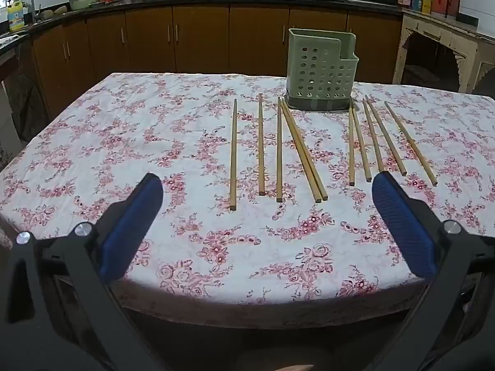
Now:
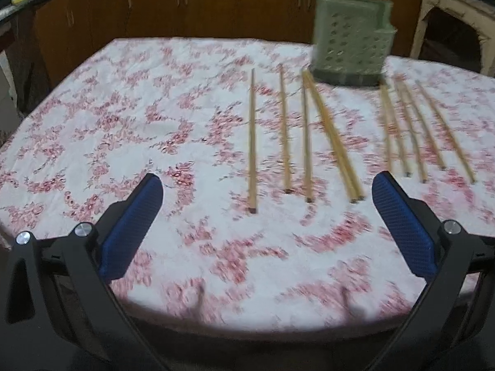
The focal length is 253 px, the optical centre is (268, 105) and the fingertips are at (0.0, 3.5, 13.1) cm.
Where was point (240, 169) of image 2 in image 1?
[223, 178]
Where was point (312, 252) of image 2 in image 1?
[282, 240]
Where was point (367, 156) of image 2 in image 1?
[332, 166]
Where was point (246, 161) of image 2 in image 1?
[228, 171]
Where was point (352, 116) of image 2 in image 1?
[320, 135]
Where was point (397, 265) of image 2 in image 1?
[359, 253]
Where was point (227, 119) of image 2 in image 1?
[213, 139]
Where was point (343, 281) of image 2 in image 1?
[308, 263]
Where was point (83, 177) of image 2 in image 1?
[91, 185]
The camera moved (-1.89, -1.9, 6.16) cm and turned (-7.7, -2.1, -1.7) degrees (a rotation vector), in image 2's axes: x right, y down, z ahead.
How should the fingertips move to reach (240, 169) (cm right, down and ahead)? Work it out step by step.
Match in image 1: (223, 178)
Lens distortion: small
Corrected for the turn = (223, 178) rotated by (7.7, 2.1, 1.7) degrees = (232, 141)
Disparity in y = 141 - 169 = -28 px
Pixels from centre = 141 - 105 = 36 px
Depth = (focal length × move down - pixels from centre × move ahead) / disparity = (253 × (-1.9) - 36 × 6.16) / (-28) = (-480.7 - 221.76) / (-28) = -702.46 / (-28) = 25.1 cm
Right of the camera ≈ -2.9 cm
Down from the camera ≈ 6.5 cm
Offset = (right, down, depth) - fingertips = (-2.9, 6.5, 25.1) - (0.0, 3.5, 13.1) = (-2.9, 3.0, 12.0) cm
Between the fingers? no
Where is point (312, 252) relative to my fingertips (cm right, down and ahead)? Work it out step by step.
Match in image 1: (282, 240)
Lens distortion: too large to triangulate
Depth by eye ≈ 18.6 cm
Right of the camera ≈ 3.7 cm
Down from the camera ≈ 12.4 cm
Offset = (right, down, depth) - fingertips = (3.7, 12.4, 18.6) - (0.0, 3.5, 13.1) = (3.7, 8.9, 5.5) cm
Between the fingers? no
